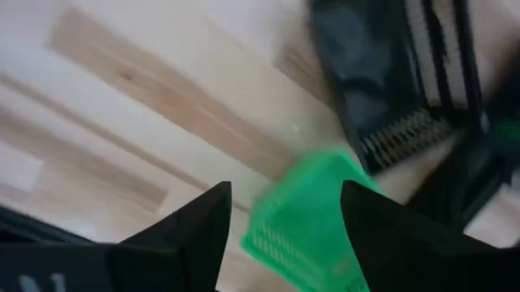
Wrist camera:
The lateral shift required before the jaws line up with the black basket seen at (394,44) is 0.113 meters right.
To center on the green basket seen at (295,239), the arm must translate right.
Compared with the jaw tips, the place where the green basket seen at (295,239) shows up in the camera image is lower.
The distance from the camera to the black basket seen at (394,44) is 0.245 meters.
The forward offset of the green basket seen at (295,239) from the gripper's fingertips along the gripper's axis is 0.138 meters.
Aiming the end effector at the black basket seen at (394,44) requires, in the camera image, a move up.
